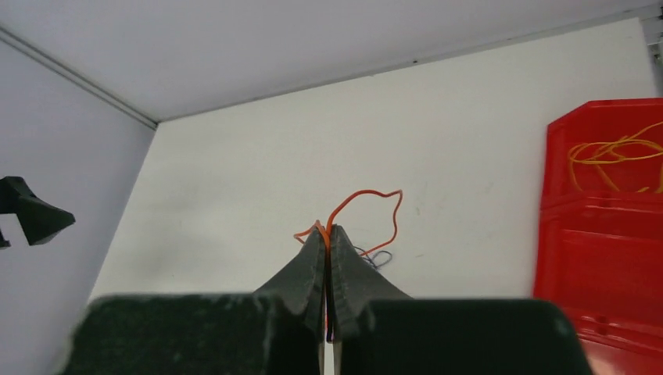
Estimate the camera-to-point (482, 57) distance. 560mm
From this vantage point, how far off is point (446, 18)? 540mm
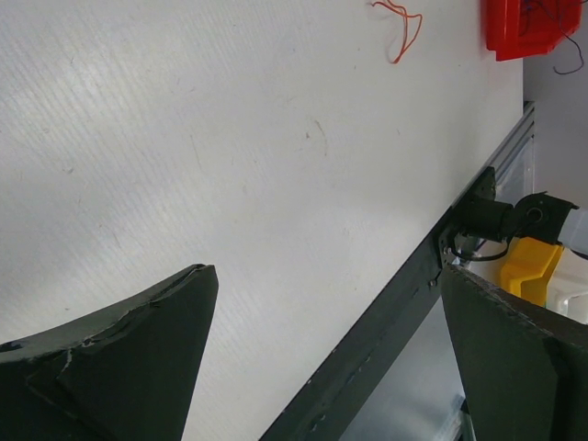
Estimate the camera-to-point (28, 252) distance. 231mm
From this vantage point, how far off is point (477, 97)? 555mm
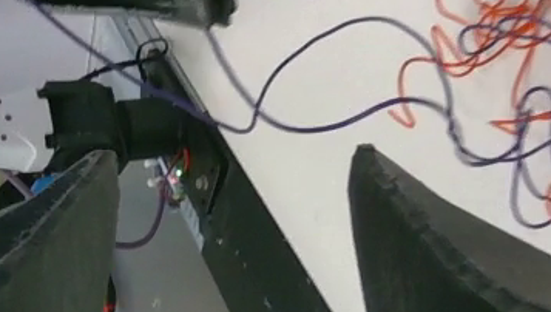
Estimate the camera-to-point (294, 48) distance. 495mm
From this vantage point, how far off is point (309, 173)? 495mm
